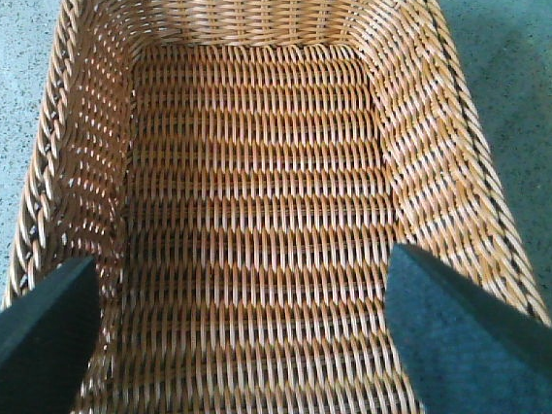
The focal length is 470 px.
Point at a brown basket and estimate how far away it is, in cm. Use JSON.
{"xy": [259, 121], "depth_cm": 33.2}
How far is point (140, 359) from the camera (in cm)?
25.8
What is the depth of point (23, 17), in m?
0.385
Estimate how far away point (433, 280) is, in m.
0.089
